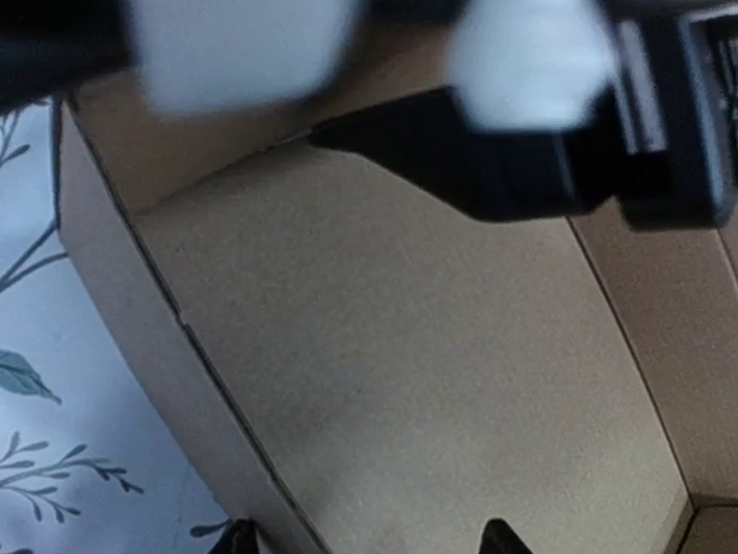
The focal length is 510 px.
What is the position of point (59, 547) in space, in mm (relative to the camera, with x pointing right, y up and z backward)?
(-68, -59, -88)

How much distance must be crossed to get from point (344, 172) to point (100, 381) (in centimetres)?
9.1

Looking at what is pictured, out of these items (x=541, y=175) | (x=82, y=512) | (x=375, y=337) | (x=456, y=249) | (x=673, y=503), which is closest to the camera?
(x=541, y=175)

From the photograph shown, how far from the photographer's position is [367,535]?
0.416 ft

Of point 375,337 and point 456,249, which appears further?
point 456,249

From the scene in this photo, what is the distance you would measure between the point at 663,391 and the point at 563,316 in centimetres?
7.7

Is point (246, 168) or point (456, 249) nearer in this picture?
point (246, 168)

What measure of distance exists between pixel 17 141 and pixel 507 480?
17.5cm

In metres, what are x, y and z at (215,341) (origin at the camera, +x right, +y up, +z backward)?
(-0.037, -0.016, -0.120)

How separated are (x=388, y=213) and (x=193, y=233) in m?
0.061

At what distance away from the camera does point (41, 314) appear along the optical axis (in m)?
0.101

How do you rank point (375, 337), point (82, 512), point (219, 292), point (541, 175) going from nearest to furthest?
point (541, 175) < point (82, 512) < point (219, 292) < point (375, 337)

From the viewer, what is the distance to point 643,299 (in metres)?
0.202

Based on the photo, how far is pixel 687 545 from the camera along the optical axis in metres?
0.203

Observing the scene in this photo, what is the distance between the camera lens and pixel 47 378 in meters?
0.098

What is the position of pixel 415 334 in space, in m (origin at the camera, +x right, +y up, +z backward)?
(0.014, -0.017, -0.153)

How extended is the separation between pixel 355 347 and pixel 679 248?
139 mm

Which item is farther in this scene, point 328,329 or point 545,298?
point 545,298

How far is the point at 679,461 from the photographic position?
0.220 metres

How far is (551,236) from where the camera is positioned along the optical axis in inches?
7.83

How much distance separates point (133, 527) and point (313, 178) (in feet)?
0.342

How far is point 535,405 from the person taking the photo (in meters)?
0.172

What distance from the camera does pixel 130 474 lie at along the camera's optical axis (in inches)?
4.03
